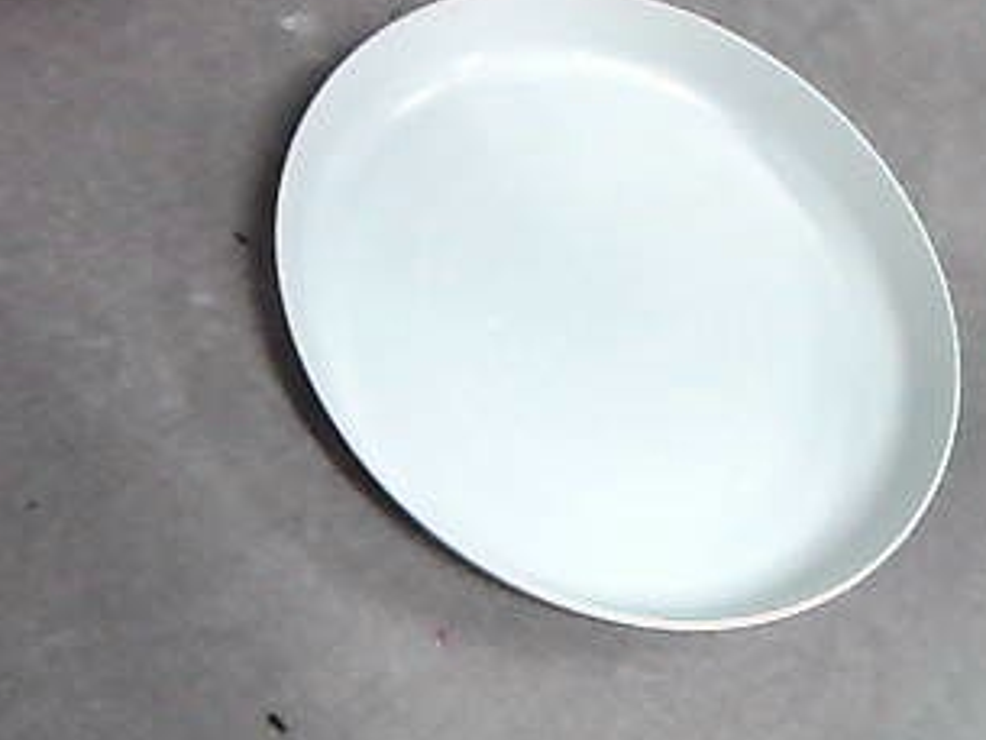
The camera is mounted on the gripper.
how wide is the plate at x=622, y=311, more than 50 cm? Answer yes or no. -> No.
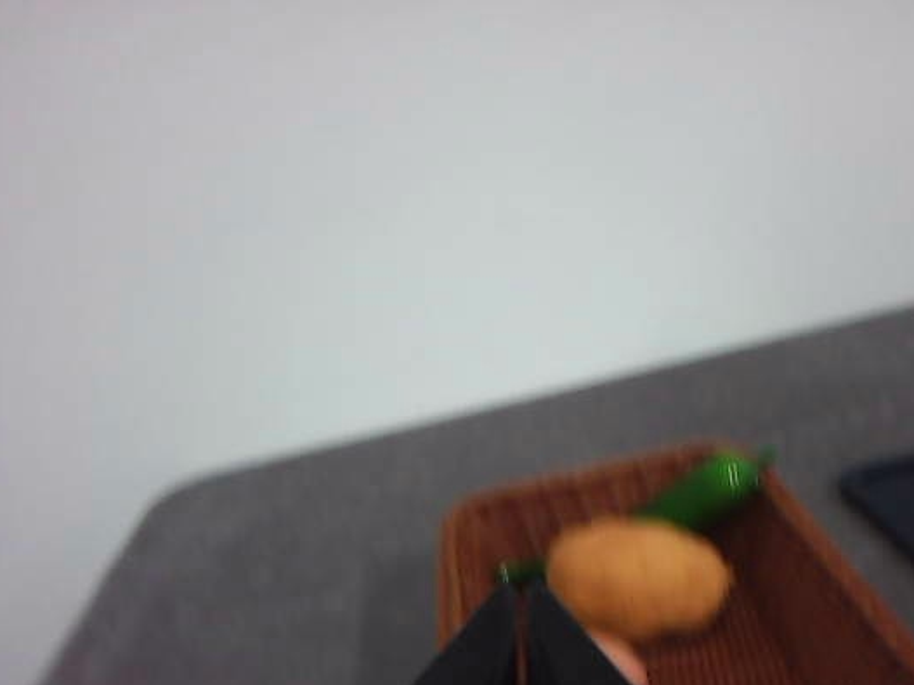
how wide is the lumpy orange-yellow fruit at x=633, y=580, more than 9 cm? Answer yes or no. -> No.
